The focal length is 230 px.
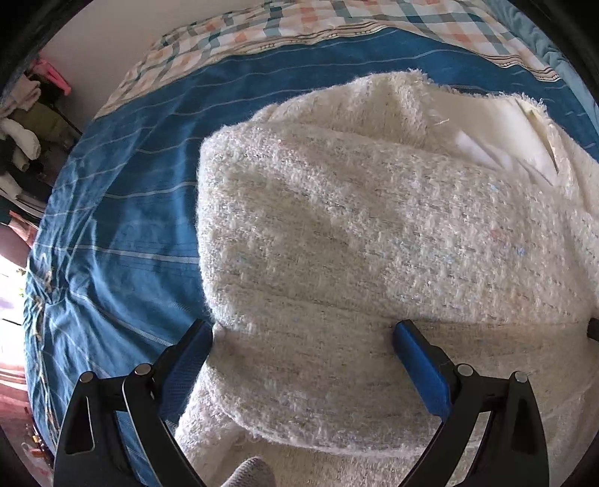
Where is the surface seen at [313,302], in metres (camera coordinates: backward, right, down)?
(-0.113, 0.007, 0.025)

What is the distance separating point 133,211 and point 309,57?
304 mm

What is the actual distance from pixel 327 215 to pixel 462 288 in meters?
0.08

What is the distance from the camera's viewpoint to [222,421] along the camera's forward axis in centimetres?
9.3

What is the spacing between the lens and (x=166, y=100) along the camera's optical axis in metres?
0.28

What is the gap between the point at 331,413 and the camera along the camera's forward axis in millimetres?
90

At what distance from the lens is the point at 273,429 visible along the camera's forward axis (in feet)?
0.29

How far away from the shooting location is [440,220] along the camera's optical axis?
103mm

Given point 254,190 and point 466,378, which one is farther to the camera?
point 254,190

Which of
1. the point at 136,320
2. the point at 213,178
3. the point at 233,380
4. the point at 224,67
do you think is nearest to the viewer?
the point at 233,380

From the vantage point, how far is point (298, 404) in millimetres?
93

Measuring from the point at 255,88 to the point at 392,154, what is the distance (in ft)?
0.72

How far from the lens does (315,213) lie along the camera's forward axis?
11.7 centimetres

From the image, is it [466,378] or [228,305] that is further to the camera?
[228,305]

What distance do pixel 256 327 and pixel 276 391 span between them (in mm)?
33

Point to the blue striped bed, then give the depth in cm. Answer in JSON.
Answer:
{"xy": [124, 210], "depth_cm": 20.6}

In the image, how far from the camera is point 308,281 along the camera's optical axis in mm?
113

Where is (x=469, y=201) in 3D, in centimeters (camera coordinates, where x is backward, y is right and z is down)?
(-9.9, 9.2, -2.8)
